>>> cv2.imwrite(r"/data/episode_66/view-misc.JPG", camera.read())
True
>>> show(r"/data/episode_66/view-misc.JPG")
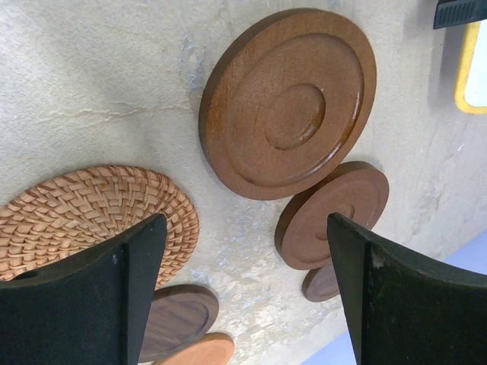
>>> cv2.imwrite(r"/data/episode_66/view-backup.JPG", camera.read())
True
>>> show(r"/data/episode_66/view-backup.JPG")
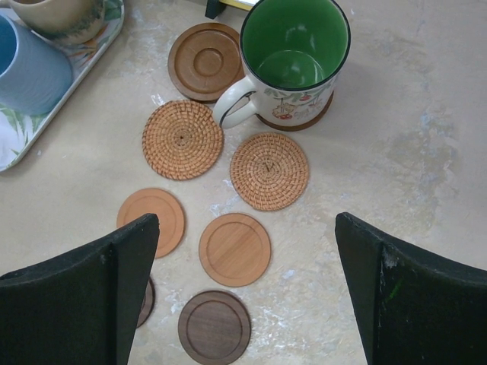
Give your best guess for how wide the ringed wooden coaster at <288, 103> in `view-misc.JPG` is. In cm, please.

10.3 cm

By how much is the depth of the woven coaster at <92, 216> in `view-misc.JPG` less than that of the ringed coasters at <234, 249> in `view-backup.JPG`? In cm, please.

21.9 cm

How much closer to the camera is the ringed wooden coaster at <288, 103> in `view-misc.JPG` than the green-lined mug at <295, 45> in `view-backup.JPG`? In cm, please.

19.1 cm

